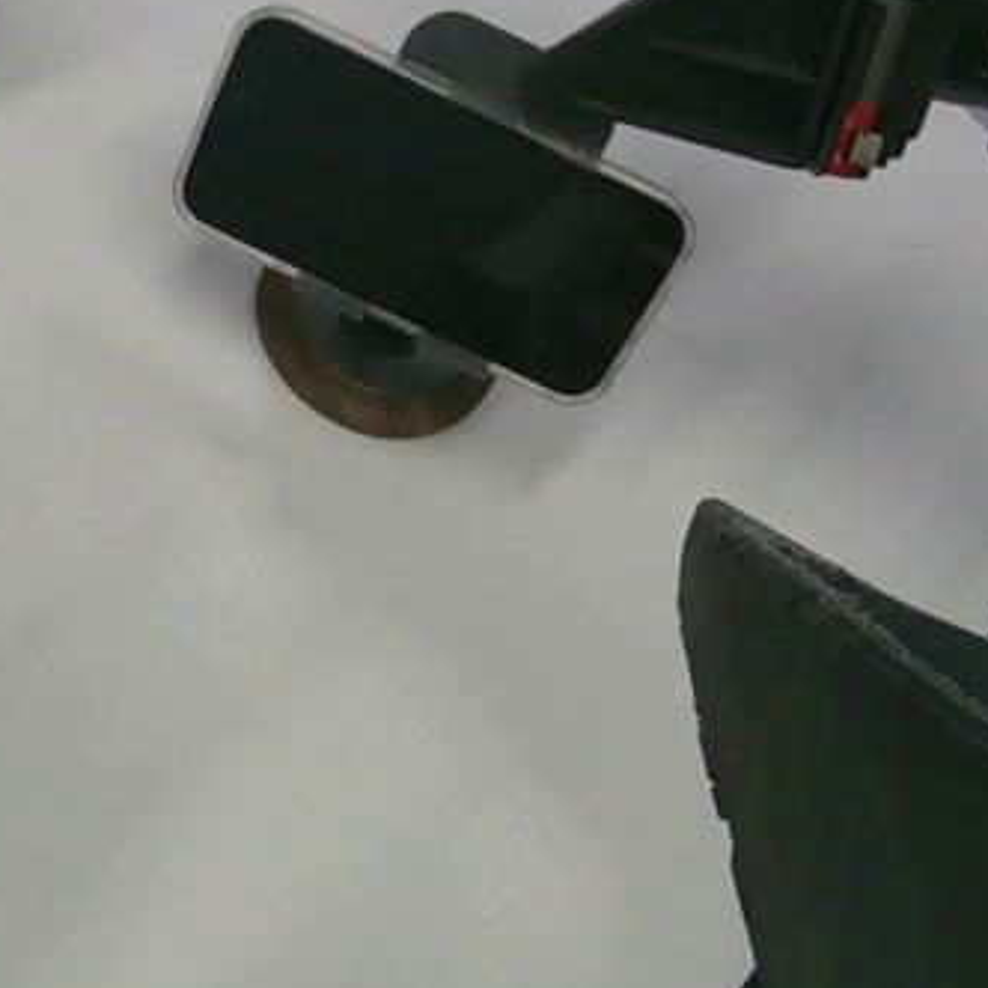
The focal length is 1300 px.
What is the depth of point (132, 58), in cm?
50.2
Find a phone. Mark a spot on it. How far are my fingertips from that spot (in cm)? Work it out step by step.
Where the fingertips would meet: at (291, 520), depth ≈ 14.9 cm
Phone: at (504, 245), depth ≈ 38.8 cm
Forward = object depth - fingertip depth = 38.8 - 14.9 = 23.9 cm
Right of the fingertips ≈ 5.6 cm
Down from the fingertips ≈ -5.6 cm
Distance = √(forward² + right² + down²) = √(23.9² + 5.6² + (-5.6)²) = 25.2 cm
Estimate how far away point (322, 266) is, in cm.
39.8
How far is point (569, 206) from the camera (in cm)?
38.2
